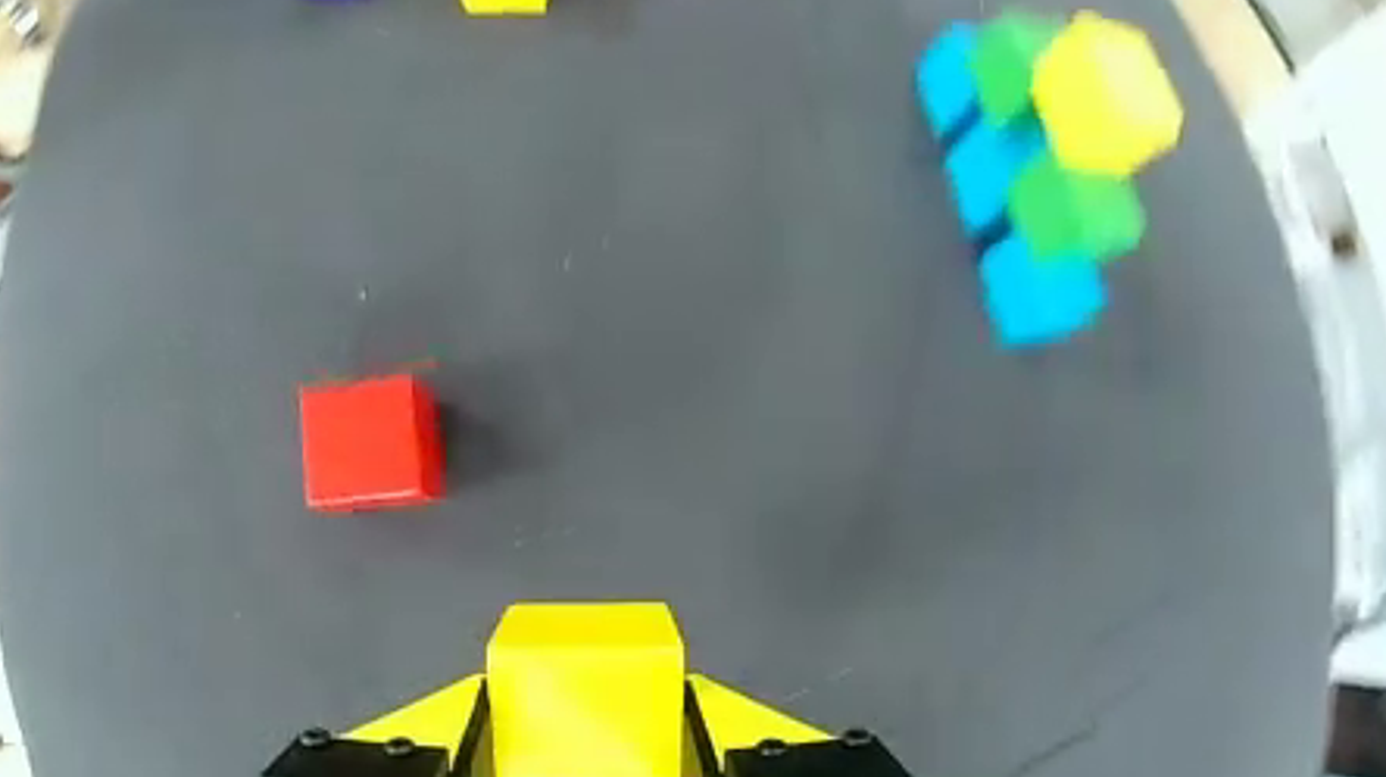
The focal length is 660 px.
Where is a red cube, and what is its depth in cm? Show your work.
Pixel: (373, 444)
Edges: (369, 377), (377, 511)
Apparent size = sqrt((377 - 369)^2 + (511 - 377)^2) = 134 px
True size: about 3.3 cm
Distance = focal length * true size / apparent size = 660 * 3.3 / 134 = 16.3 cm
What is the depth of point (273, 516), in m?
0.178
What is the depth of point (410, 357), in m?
0.185
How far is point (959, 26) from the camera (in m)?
0.214
